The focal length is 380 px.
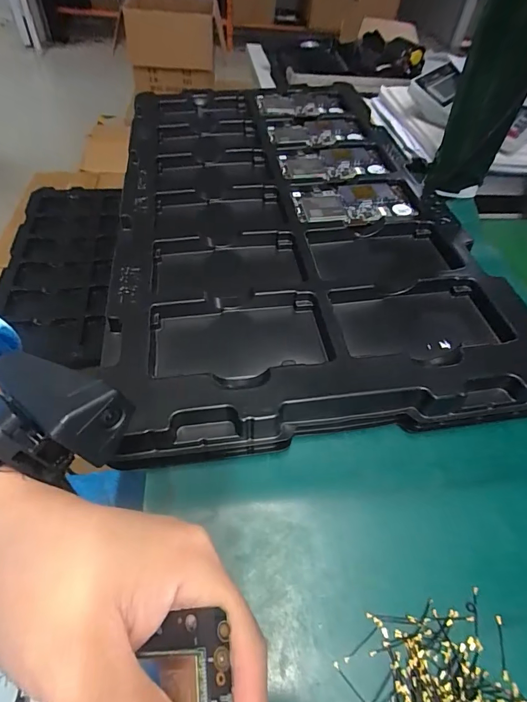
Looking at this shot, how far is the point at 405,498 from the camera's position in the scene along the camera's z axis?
24.4cm

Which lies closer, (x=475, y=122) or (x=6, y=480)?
(x=6, y=480)

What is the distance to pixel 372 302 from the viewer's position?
330 mm

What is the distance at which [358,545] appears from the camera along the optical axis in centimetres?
22.5

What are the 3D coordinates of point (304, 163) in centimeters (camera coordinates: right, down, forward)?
(4.9, -22.4, 45.3)

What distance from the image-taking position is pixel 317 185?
0.425 m

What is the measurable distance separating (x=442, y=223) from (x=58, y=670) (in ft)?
1.389

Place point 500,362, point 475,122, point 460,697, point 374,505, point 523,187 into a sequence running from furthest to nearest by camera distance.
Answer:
point 523,187, point 475,122, point 500,362, point 374,505, point 460,697

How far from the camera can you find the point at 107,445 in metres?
0.163

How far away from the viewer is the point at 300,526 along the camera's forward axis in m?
0.231

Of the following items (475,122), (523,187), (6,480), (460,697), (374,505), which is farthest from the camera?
(523,187)

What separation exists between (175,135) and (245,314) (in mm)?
339

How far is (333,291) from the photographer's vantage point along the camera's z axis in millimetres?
318

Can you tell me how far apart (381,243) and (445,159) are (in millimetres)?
137

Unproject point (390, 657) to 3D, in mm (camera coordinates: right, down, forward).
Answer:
(65, 156, 193)

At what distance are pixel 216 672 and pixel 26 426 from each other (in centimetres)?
11.1

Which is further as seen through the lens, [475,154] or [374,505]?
[475,154]

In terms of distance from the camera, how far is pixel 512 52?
341 mm

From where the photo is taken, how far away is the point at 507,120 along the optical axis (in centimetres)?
37.9

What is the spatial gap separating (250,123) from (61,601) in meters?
0.562

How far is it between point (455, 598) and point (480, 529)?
1.79 inches

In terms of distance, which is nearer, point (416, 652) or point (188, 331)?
point (416, 652)

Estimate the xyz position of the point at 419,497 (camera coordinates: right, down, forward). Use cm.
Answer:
(10.1, 9.5, 24.5)
